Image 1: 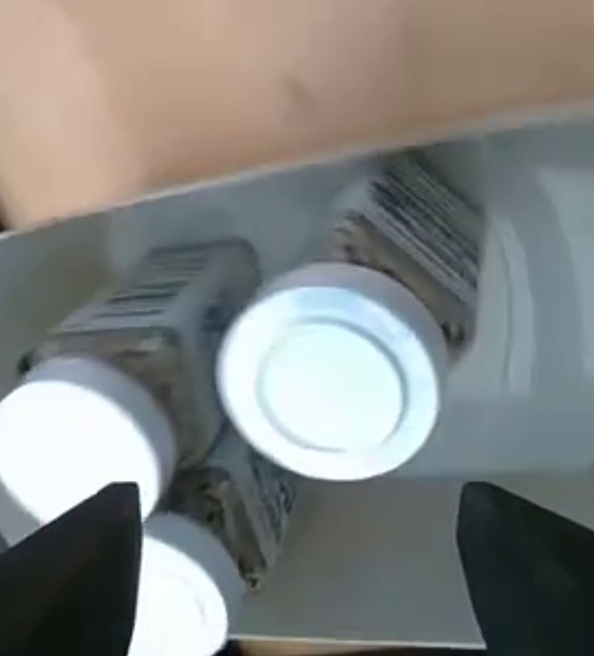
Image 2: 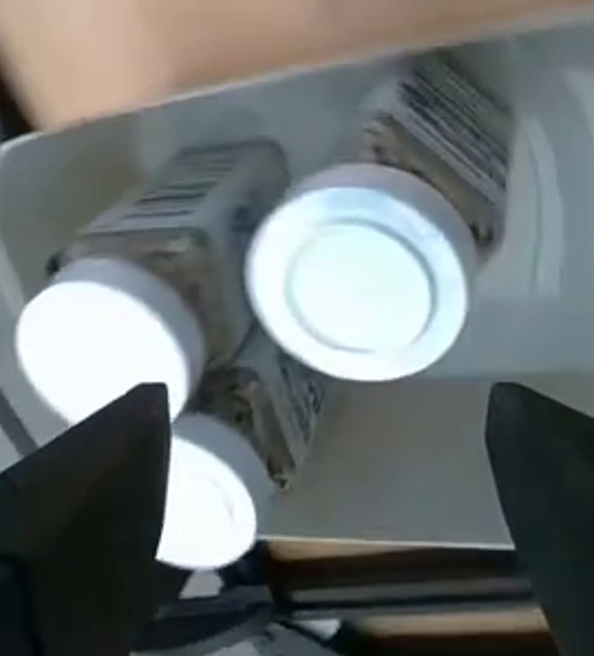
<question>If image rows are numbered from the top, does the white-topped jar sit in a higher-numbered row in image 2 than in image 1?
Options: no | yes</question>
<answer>no</answer>
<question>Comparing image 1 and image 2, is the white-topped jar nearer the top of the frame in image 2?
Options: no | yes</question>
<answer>yes</answer>
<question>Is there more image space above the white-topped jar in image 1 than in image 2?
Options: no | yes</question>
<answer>yes</answer>
